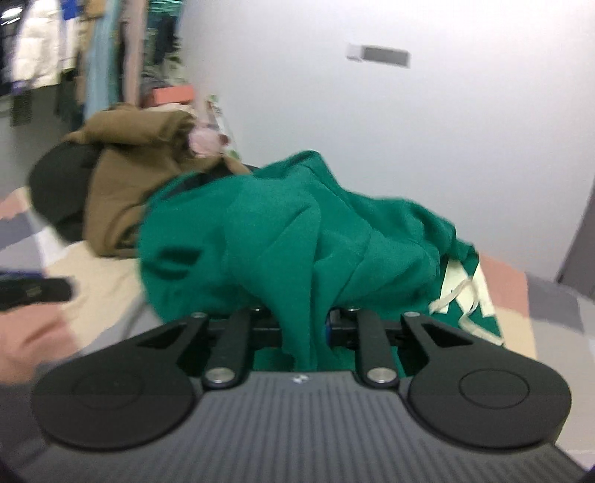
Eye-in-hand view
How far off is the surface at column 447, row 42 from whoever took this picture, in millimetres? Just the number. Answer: 1043
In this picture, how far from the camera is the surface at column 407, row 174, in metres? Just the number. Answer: 1.45
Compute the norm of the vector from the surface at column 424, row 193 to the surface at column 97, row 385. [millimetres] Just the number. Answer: 1601
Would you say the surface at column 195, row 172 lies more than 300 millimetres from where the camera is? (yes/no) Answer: yes
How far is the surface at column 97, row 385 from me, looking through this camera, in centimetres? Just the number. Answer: 4
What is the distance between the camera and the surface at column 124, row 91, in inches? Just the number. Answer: 49
